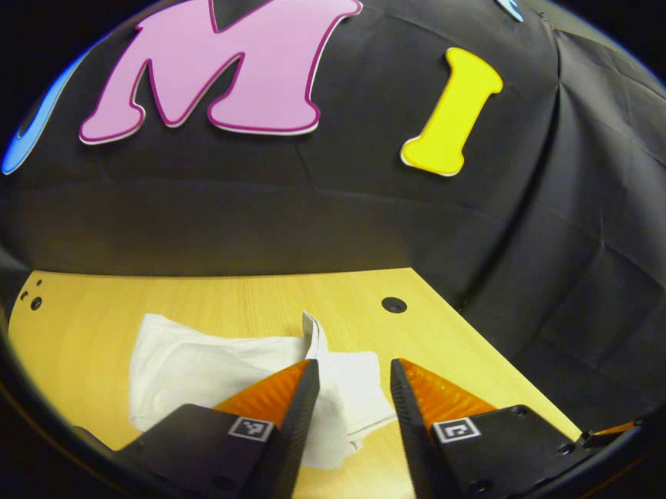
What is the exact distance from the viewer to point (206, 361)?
0.289 meters

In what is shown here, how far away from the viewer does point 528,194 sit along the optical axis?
0.468m

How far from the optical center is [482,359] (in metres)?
0.357

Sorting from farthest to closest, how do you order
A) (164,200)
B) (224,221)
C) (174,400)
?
(224,221), (164,200), (174,400)

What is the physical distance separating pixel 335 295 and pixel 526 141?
602mm

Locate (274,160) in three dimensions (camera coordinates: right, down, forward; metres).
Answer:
(-0.086, -0.145, 0.329)

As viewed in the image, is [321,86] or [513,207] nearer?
[321,86]

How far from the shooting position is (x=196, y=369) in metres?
0.272

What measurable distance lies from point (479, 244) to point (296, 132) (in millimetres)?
573

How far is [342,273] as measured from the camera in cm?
56.1

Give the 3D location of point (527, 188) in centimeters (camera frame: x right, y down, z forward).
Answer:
(49.2, -18.4, 46.9)

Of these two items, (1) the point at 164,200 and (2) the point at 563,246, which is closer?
(1) the point at 164,200

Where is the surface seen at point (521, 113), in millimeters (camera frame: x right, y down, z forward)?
(395, -342, 335)

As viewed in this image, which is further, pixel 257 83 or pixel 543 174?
pixel 543 174

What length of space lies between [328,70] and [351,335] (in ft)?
1.562

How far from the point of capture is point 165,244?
37.1cm

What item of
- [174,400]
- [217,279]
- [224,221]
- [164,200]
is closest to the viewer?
[174,400]

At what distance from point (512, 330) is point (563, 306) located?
202 millimetres

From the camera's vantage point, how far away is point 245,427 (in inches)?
2.45

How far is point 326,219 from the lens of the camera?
17.00 inches

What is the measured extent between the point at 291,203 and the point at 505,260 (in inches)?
22.29

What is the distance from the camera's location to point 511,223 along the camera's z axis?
0.532 metres

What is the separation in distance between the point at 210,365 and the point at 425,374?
0.999ft
